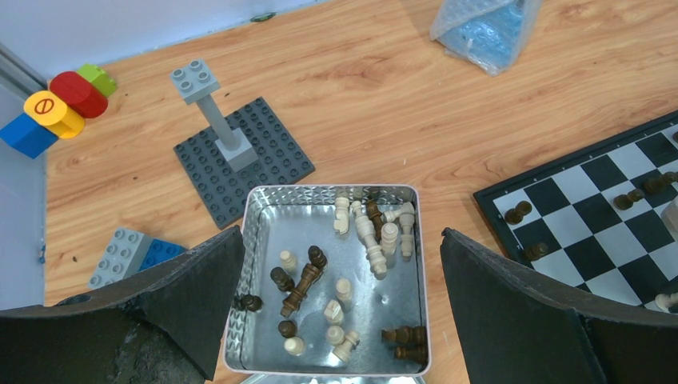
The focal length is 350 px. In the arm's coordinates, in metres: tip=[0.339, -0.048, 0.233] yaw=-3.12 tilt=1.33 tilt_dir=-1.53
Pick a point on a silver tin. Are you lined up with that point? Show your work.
Silver tin: pixel (288, 220)
Where the gripper would land if lowered straight down: (361, 305)
Offset right in the image ≈ -0.080 m
Offset up in the image ≈ 0.091 m
Image right, in the arm's axes = (cos(yaw), sin(yaw)) = (cos(-3.12), sin(-3.12)) = (-1.000, -0.022)
Image up, in the arm's axes = (-sin(yaw), cos(yaw)) = (0.022, -1.000)
Move = offset right × image right + offset up × image up = -0.080 × (-1.000, -0.022) + 0.091 × (0.022, -1.000) = (0.082, -0.089) m
New position = tip + move = (0.339, -0.048) + (0.082, -0.089) = (0.421, -0.137) m
Distance to move = √(0.082² + (-0.089)²) = 0.121 m
Lined up (within 0.02 m)? 0.121 ≥ 0.02, so no
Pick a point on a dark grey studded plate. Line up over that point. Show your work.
Dark grey studded plate: pixel (283, 166)
Where the gripper would land if lowered straight down: (361, 305)
Offset right in the image ≈ -0.089 m
Offset up in the image ≈ 0.155 m
Image right, in the arm's axes = (cos(yaw), sin(yaw)) = (cos(-3.12), sin(-3.12)) = (-1.000, -0.022)
Image up, in the arm's axes = (-sin(yaw), cos(yaw)) = (0.022, -1.000)
Move = offset right × image right + offset up × image up = -0.089 × (-1.000, -0.022) + 0.155 × (0.022, -1.000) = (0.092, -0.153) m
New position = tip + move = (0.339, -0.048) + (0.092, -0.153) = (0.431, -0.201) m
Distance to move = √(0.092² + (-0.153)²) = 0.179 m
Already lined up (within 0.02 m)? 0.179 ≥ 0.02, so no
